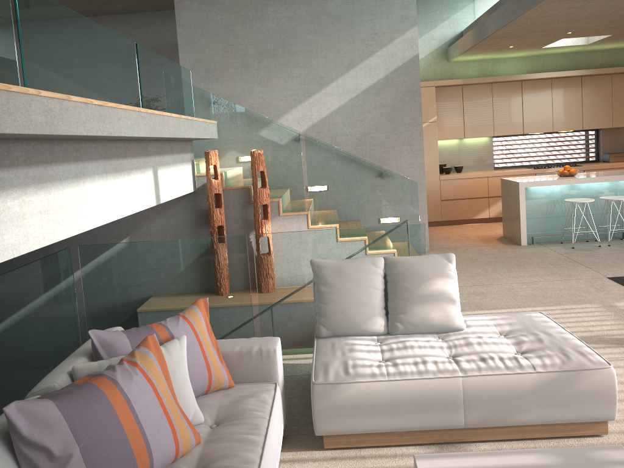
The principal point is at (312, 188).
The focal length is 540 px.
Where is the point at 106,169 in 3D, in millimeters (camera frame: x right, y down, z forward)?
(-1428, -137, 3751)

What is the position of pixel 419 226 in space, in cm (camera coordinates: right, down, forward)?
(82, 29, 412)

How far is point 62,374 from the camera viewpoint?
224cm

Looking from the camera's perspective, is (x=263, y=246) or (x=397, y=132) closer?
(x=263, y=246)

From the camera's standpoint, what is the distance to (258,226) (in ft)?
19.8

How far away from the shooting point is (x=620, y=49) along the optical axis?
9.85 meters

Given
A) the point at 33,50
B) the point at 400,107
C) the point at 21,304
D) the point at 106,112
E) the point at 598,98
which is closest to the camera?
the point at 33,50

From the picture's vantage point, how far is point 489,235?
27.8 ft

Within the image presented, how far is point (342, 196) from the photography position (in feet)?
20.5

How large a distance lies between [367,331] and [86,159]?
2.11 meters

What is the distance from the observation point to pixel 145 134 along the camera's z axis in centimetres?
372

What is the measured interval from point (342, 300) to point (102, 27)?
7.95 ft

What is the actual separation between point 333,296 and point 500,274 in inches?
133

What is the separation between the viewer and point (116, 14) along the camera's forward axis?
1009 cm

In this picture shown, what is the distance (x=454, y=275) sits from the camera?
3.48m

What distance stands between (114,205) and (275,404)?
195 cm

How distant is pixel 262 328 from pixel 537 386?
2.13m

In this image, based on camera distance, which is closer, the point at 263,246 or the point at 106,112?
the point at 106,112

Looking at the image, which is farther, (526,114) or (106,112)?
(526,114)

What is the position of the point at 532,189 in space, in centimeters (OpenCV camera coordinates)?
(314, 1, 765)

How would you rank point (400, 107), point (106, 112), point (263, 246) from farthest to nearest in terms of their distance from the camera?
point (400, 107)
point (263, 246)
point (106, 112)

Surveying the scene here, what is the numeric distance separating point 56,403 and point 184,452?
60cm

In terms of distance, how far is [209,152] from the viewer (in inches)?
235
